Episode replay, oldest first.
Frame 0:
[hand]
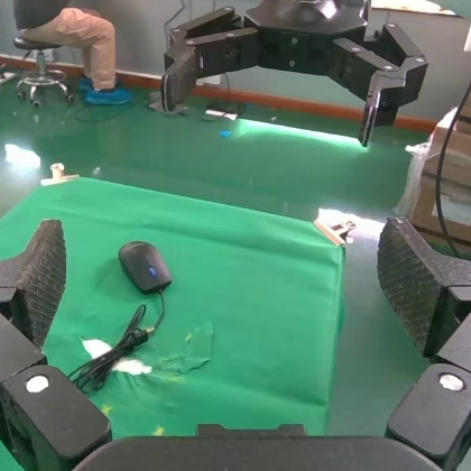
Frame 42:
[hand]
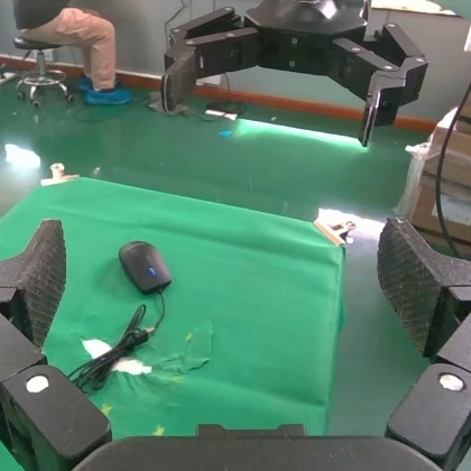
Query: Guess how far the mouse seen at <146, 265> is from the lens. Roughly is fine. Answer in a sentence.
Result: From where the picture was taken, the mouse seen at <146, 265> is about 71 centimetres away.
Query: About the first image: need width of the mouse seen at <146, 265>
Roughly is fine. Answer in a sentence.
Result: The breadth of the mouse seen at <146, 265> is about 6 centimetres.
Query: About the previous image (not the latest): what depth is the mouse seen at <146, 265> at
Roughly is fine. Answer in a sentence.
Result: In camera coordinates, the mouse seen at <146, 265> has a depth of 71 centimetres.
